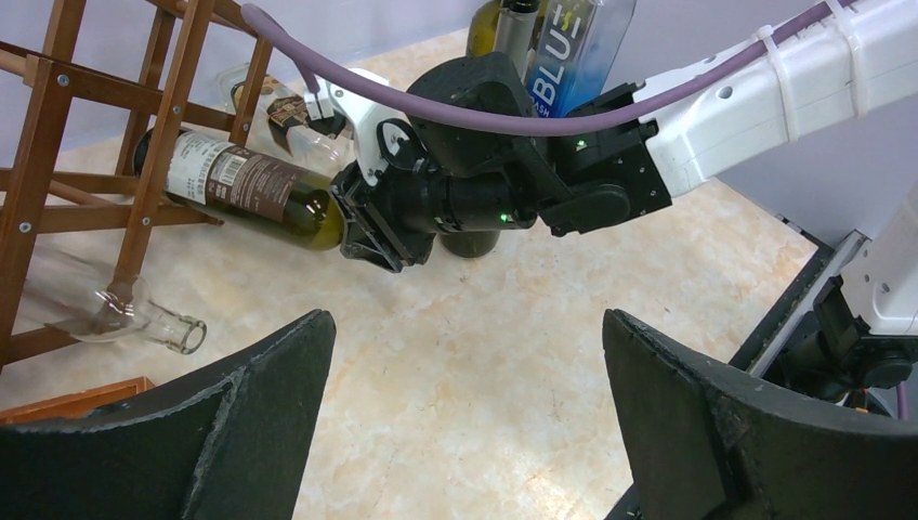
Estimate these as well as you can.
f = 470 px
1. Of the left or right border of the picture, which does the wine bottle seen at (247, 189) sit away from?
Right.
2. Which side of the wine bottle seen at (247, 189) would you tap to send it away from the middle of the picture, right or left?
Right.
